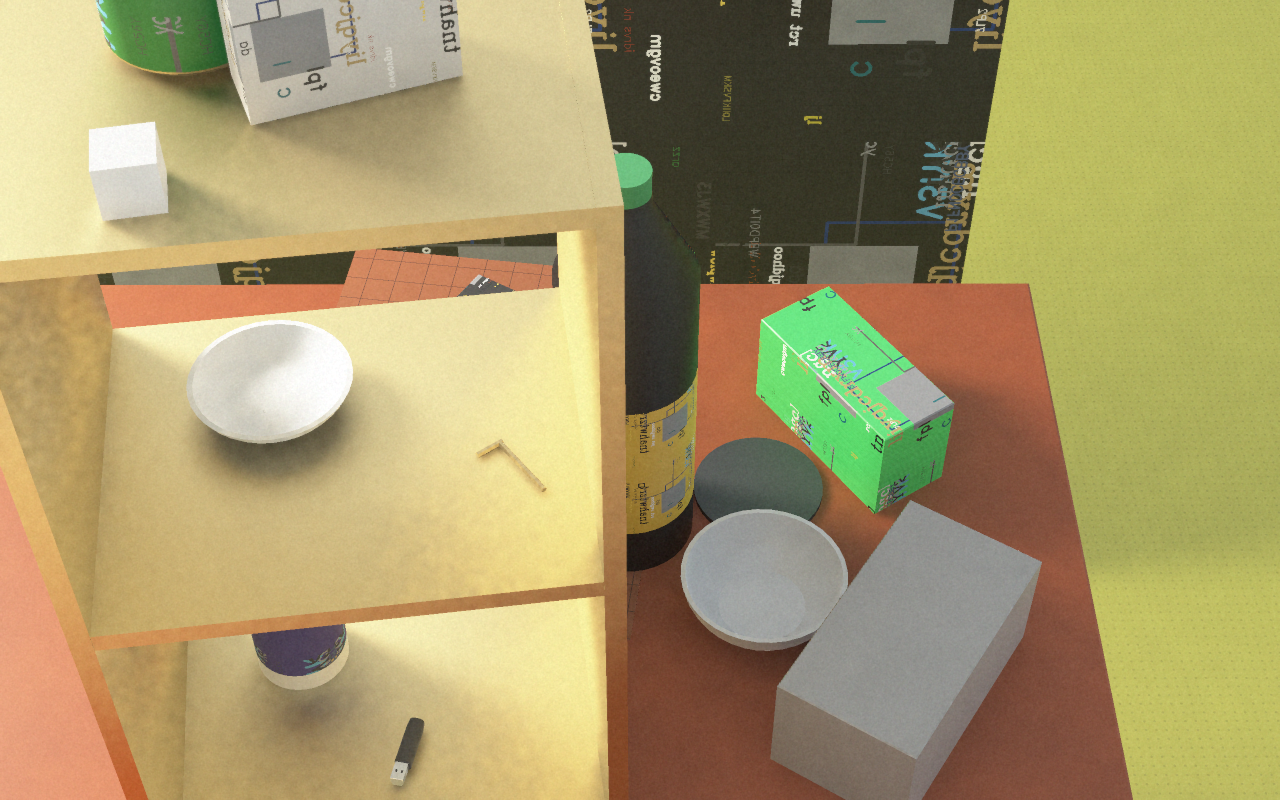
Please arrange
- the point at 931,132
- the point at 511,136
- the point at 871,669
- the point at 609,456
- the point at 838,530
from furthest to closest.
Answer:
the point at 931,132, the point at 838,530, the point at 871,669, the point at 609,456, the point at 511,136

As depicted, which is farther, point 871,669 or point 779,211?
point 779,211

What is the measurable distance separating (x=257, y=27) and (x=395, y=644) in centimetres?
54.6

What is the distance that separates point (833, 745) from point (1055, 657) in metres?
0.188

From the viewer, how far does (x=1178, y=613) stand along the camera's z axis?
85.22 inches

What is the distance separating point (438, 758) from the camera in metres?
1.161

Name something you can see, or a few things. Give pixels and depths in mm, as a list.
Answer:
- block [128, 171]: 743 mm

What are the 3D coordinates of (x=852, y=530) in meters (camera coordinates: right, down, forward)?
(0.144, 0.088, 1.296)

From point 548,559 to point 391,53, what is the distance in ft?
0.916

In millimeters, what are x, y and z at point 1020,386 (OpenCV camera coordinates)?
(276, -10, 1386)

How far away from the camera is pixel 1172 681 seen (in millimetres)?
2102

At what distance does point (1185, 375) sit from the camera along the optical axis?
2415 millimetres

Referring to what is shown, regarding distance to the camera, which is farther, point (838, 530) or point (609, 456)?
point (838, 530)

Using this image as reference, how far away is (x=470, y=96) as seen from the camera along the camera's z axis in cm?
81.1

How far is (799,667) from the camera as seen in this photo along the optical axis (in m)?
1.124

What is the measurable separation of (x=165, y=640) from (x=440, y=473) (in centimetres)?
16.2

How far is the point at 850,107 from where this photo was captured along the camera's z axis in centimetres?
167.0

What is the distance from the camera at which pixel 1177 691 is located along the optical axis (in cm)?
209.4
